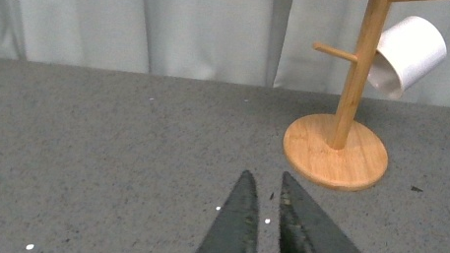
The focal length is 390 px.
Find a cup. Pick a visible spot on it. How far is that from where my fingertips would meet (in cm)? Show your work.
Where the fingertips would meet: pixel (265, 184), depth ≈ 10.2 cm
Cup: pixel (411, 47), depth ≈ 40.8 cm
Ahead = object depth − fingertip depth = 40.8 − 10.2 = 30.6 cm
Right of the fingertips ≈ 18.3 cm
Down from the fingertips ≈ -8.7 cm
Distance = √(ahead² + right² + down²) = √(30.6² + 18.3² + (-8.7)²) = 36.7 cm
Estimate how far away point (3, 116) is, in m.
0.52
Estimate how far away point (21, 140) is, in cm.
48.2
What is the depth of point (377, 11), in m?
0.38
